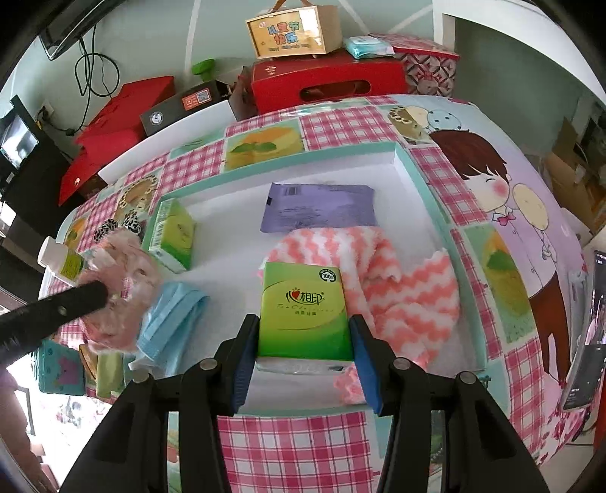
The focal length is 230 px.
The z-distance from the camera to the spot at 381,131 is 0.26 meters.
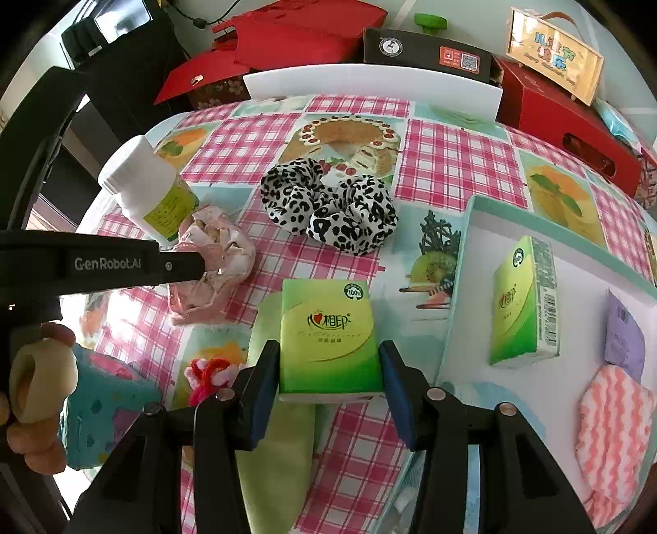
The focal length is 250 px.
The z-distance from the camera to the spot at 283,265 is 0.17 meters.
